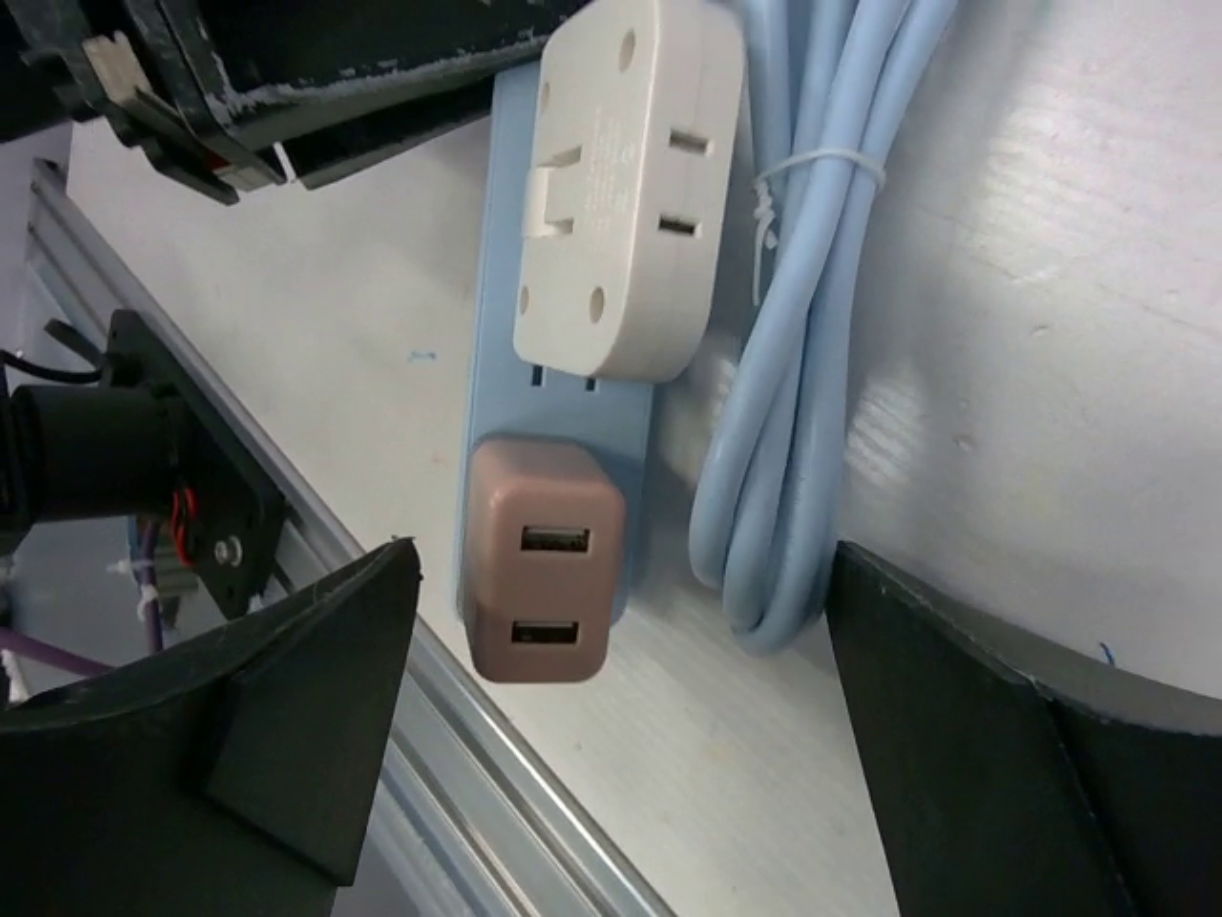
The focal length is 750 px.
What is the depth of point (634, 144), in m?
0.118
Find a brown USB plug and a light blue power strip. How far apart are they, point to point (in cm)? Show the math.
Brown USB plug: at (545, 511), depth ≈ 13.6 cm
Light blue power strip: at (520, 400), depth ≈ 16.6 cm
Gap in the image plane ≈ 2.4 cm
Depth gap = 16.6 − 13.6 = 3.0 cm
Total distance = √(gap in the image plane² + depth gap²) = √(2.4² + 3.0²) = 3.8 cm
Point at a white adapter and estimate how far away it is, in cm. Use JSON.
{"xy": [642, 75], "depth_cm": 11.6}
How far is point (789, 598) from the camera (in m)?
0.133
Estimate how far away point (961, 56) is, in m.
0.147
